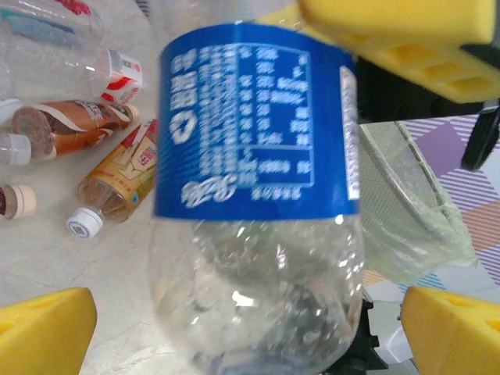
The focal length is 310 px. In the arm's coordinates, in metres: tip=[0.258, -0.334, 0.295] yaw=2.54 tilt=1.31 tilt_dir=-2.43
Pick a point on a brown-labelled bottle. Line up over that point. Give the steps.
Brown-labelled bottle: at (74, 126)
Going straight down, the gripper lands: below the image
Offset right in the image: about -0.064 m
Offset up in the image: about 0.236 m
Image right, in the arm's axes = (cos(yaw), sin(yaw)) = (cos(2.54), sin(2.54)) = (-0.824, 0.566)
Image up, in the arm's axes = (-sin(yaw), cos(yaw)) = (-0.566, -0.824)
Move = offset right * image right + offset up * image up = -0.064 * (-0.824, 0.566) + 0.236 * (-0.566, -0.824) = (-0.081, -0.231) m
Goal = tip + move = (0.258, -0.334) + (-0.081, -0.231) = (0.177, -0.565) m
Distance to move = sqrt((-0.081)^2 + (-0.231)^2) = 0.245 m
Lined up before moving (within 0.02 m)? 0.245 >= 0.02, so no
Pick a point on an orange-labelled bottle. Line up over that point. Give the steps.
Orange-labelled bottle: at (125, 176)
Going straight down, the gripper lands: below the image
Offset right in the image: about 0.003 m
Offset up in the image: about 0.203 m
Image right, in the arm's axes = (cos(yaw), sin(yaw)) = (cos(2.54), sin(2.54)) = (-0.824, 0.566)
Image up, in the arm's axes = (-sin(yaw), cos(yaw)) = (-0.566, -0.824)
Move = offset right * image right + offset up * image up = 0.003 * (-0.824, 0.566) + 0.203 * (-0.566, -0.824) = (-0.117, -0.166) m
Goal = tip + move = (0.258, -0.334) + (-0.117, -0.166) = (0.141, -0.500) m
Distance to move = sqrt((-0.117)^2 + (-0.166)^2) = 0.203 m
Lined up before moving (within 0.02 m)? 0.203 >= 0.02, so no
